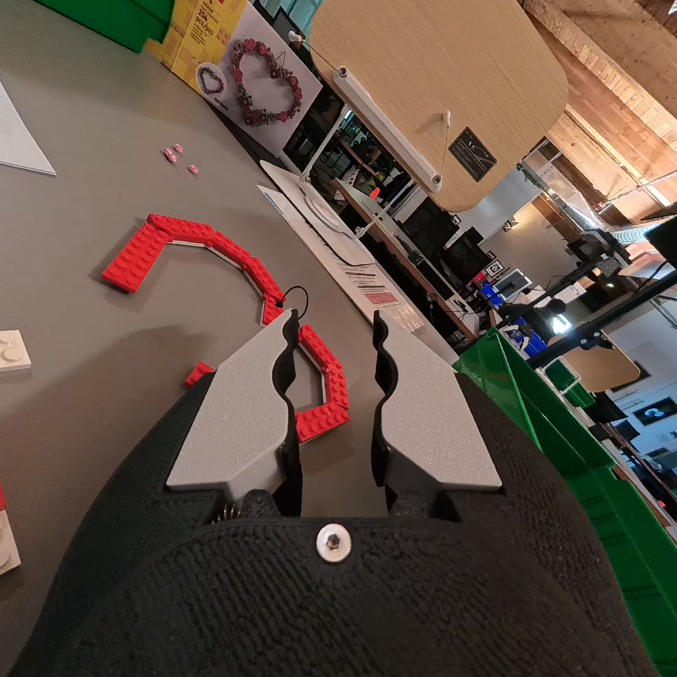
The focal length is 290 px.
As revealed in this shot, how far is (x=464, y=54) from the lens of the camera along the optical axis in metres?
0.409

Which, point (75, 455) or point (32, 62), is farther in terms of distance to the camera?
point (32, 62)

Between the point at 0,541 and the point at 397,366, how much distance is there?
12.3cm

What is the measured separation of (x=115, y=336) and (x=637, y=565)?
42.2cm

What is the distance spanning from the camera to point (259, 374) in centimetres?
9.4

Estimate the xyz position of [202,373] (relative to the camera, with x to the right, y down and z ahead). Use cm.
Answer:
(-7.2, 1.9, 15.6)

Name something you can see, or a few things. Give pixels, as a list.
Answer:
- green bin wall (555, 462)

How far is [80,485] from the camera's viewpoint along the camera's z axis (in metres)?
0.102

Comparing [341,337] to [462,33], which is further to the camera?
[462,33]

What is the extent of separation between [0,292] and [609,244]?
180.0 centimetres

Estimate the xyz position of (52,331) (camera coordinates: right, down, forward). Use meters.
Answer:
(-0.122, -0.003, 0.125)

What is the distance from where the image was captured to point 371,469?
8.13 inches

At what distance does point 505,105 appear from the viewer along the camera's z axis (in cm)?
42.9

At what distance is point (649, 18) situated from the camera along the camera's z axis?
288.5cm

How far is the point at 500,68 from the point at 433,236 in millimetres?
2419

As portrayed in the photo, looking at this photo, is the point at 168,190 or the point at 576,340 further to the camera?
the point at 576,340

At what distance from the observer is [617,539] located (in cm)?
27.4

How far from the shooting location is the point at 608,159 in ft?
15.840
